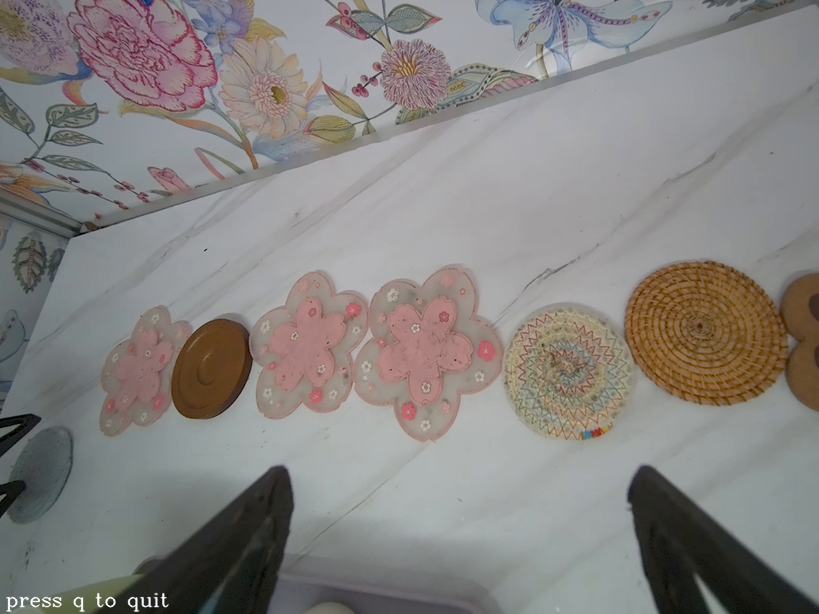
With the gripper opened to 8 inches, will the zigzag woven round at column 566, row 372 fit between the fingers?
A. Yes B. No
A. Yes
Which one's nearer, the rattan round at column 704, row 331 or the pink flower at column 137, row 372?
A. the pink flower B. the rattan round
B. the rattan round
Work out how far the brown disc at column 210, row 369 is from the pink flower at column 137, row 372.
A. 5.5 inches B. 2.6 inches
A. 5.5 inches
